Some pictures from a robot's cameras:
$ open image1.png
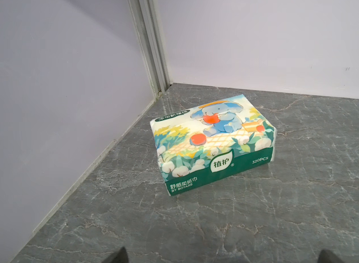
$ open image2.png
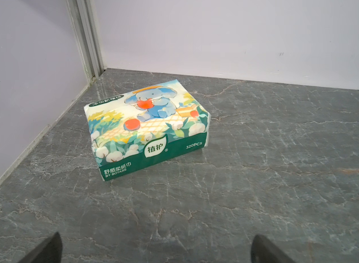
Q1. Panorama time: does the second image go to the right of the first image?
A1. yes

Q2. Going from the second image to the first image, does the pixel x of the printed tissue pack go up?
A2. yes

